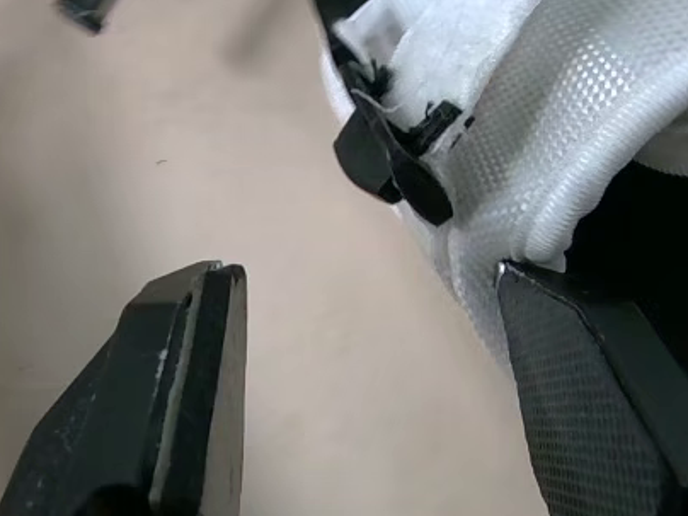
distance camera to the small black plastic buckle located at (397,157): 101mm.
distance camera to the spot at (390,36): 124mm.
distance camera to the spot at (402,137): 103mm.
